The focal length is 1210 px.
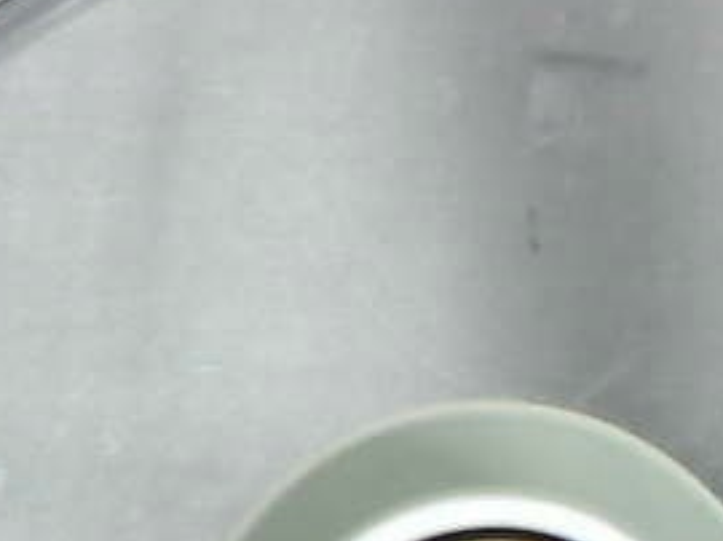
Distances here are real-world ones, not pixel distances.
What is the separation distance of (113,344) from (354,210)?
0.094m

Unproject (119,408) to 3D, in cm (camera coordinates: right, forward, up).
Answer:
(-8.1, 42.0, -4.7)

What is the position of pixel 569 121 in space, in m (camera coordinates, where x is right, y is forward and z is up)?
(0.074, 0.437, 0.053)

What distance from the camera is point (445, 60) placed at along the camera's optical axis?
44.0cm

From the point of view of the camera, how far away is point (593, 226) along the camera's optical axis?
0.433m

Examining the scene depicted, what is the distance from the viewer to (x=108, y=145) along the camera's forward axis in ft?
1.410

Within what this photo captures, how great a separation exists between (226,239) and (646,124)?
0.154 m

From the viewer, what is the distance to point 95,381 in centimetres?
42.2

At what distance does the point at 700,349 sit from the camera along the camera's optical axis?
1.359 ft

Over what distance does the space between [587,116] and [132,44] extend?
15.7 cm

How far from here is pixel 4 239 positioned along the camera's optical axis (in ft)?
1.395

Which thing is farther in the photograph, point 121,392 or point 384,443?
point 121,392

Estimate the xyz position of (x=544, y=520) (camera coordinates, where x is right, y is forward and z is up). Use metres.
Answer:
(0.017, 0.110, -0.023)

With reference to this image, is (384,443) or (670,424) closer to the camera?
(384,443)

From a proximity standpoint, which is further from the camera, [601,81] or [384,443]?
[601,81]

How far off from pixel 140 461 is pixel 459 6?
0.192 m

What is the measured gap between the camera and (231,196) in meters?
0.434

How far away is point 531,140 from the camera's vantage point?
437 millimetres

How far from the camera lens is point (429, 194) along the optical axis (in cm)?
43.6

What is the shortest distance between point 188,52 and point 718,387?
214 mm

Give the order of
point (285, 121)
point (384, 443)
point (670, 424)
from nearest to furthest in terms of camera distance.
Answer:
point (384, 443)
point (670, 424)
point (285, 121)

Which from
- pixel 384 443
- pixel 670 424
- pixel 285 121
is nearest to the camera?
pixel 384 443

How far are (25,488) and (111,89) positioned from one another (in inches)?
5.33
